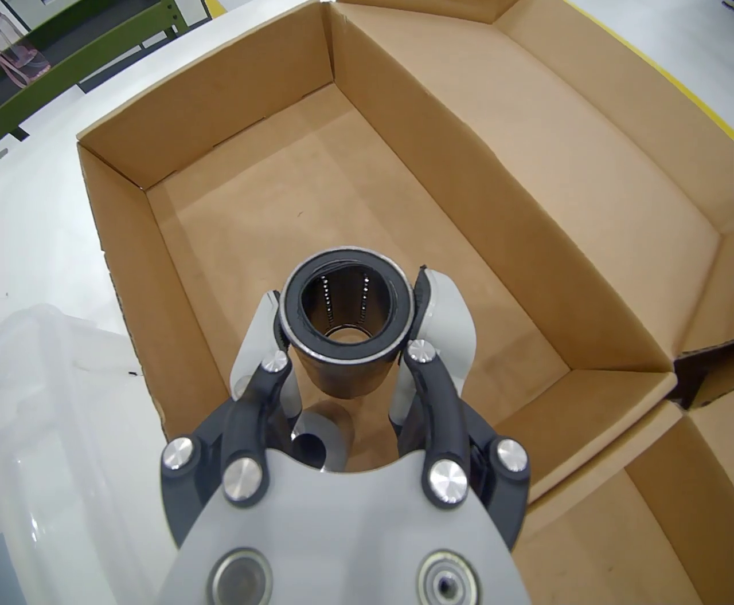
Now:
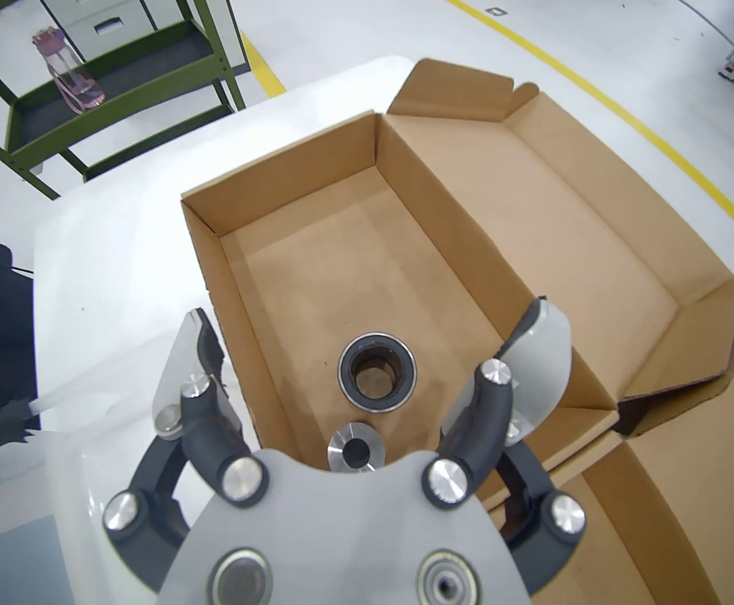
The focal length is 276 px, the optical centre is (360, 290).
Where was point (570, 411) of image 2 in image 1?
[602, 376]
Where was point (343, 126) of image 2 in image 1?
[279, 22]
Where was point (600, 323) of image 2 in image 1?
[641, 254]
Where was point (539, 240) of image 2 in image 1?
[551, 149]
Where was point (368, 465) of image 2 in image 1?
[325, 469]
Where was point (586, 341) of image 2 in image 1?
[627, 277]
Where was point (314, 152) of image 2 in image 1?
[246, 63]
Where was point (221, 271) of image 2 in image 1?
[139, 228]
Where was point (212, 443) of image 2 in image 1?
on the gripper
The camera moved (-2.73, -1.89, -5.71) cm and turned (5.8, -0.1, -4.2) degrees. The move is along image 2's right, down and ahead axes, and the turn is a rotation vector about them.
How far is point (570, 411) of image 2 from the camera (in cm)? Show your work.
Match in image 1: (602, 376)
Lens distortion: too large to triangulate
Estimated depth ≈ 18.9 cm
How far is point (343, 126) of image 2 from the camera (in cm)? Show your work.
Match in image 1: (279, 22)
Lens distortion: too large to triangulate
Estimated depth ≈ 26.3 cm
